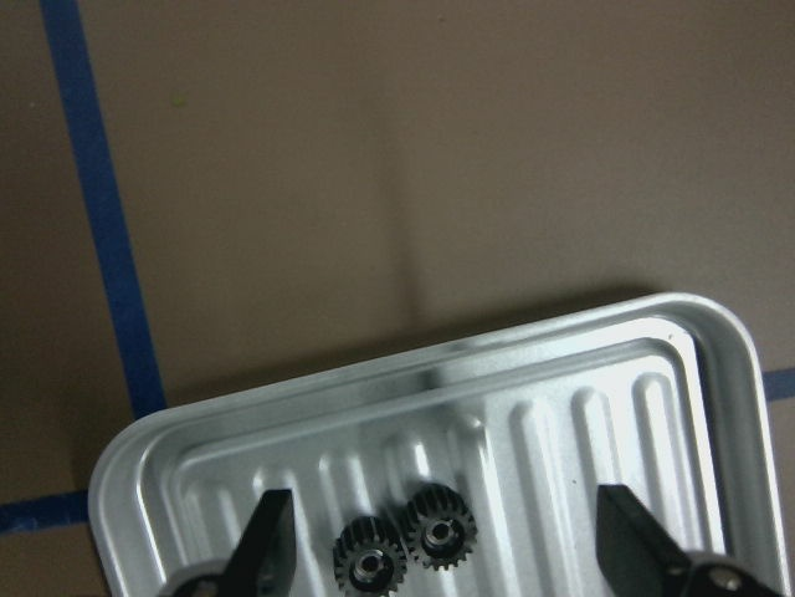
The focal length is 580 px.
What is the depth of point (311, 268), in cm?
17.3
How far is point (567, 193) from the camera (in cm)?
17.7
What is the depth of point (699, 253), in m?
0.183
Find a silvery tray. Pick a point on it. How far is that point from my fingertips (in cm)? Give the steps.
Where the fingertips would meet: pixel (442, 506), depth ≈ 16.0 cm
Silvery tray: pixel (696, 374), depth ≈ 18.4 cm
Forward = object depth − fingertip depth = 18.4 − 16.0 = 2.4 cm
Right of the fingertips ≈ 8.2 cm
Down from the fingertips ≈ -3.3 cm
Distance = √(forward² + right² + down²) = √(2.4² + 8.2² + (-3.3)²) = 9.2 cm
